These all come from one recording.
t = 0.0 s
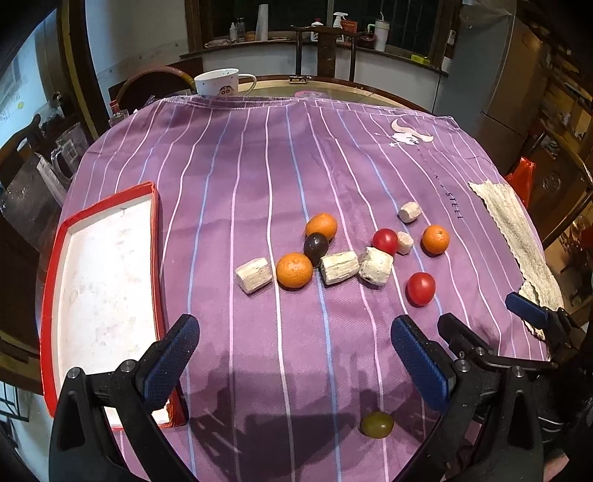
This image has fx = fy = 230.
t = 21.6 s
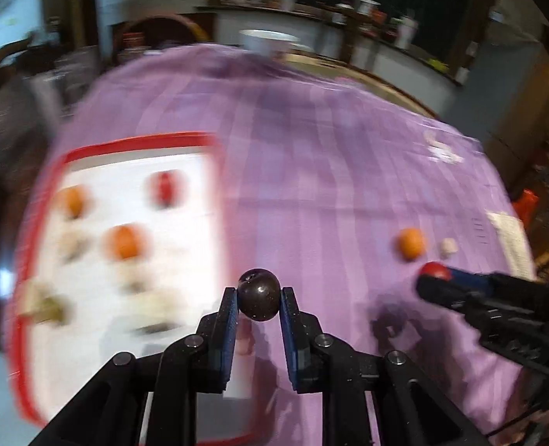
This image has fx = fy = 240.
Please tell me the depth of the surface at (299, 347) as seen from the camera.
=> 0.070 m or so.
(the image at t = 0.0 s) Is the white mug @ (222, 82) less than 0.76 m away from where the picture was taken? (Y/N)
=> Y.
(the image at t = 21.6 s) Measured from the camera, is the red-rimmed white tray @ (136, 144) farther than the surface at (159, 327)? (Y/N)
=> Y.
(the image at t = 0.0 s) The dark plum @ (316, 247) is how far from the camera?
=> About 0.214 m.
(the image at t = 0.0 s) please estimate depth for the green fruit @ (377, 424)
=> Looks like 0.136 m.
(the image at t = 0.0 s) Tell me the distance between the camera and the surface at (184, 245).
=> Estimated at 0.241 m.
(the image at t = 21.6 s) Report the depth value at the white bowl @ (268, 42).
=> I'd estimate 0.355 m.
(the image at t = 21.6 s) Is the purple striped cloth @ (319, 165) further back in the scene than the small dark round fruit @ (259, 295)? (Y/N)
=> Y.
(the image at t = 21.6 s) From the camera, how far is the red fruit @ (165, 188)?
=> Somewhere near 0.202 m.
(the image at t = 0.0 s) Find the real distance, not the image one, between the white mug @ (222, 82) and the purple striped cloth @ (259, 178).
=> Straight line: 0.273 m.
